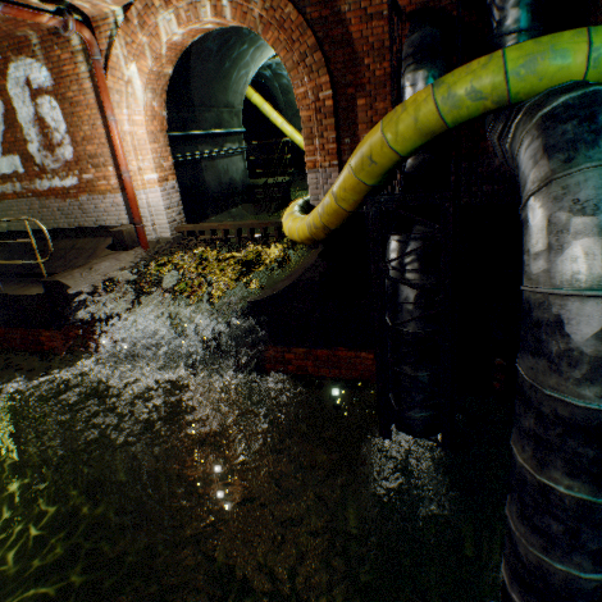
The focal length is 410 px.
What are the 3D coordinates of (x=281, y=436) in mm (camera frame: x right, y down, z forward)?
(-327, 2171, 6651)

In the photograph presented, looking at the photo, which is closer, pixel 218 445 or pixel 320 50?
pixel 320 50

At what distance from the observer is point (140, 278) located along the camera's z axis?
7.48 metres

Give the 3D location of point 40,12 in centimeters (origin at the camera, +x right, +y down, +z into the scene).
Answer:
(-400, -443, 622)

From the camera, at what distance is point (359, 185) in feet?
13.2

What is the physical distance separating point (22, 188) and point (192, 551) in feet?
28.3

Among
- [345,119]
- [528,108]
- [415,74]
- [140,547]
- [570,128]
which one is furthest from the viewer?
[140,547]

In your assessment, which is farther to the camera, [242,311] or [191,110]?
[191,110]

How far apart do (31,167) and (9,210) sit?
58.5 inches

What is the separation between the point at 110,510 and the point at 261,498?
128 inches

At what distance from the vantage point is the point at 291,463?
6.81m

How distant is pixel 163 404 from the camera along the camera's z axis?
758 cm

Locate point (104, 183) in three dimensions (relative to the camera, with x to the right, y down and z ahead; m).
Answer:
(-4.16, -2.48, 8.63)

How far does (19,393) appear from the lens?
8.69 m

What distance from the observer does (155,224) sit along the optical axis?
28.4ft

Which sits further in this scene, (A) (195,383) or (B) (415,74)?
(A) (195,383)

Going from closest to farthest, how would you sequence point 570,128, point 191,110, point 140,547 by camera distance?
point 570,128, point 140,547, point 191,110

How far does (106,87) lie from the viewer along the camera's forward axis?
744cm

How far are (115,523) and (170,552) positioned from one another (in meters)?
1.46

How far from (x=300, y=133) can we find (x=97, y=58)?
10508 millimetres

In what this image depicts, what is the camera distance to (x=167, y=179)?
8516 millimetres

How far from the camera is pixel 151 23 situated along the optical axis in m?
6.90

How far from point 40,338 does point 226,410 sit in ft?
12.6
